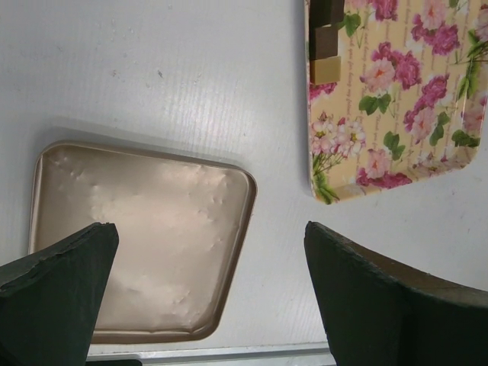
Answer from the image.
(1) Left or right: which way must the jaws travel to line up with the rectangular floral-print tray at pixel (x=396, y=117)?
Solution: Right
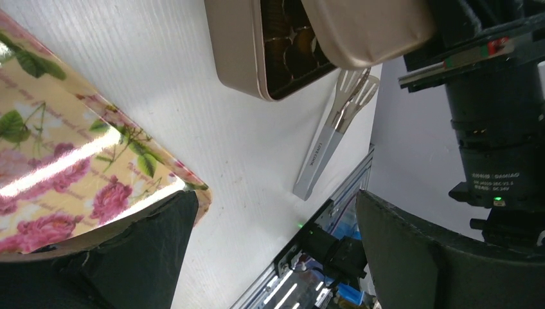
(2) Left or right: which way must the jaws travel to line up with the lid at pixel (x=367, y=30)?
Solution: Right
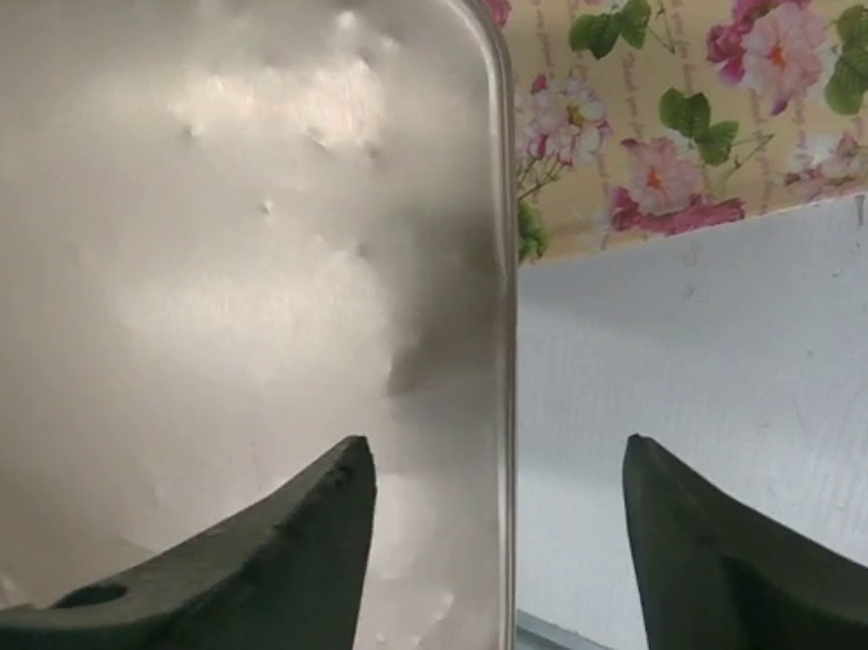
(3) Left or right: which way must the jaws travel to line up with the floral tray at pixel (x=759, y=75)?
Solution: Right
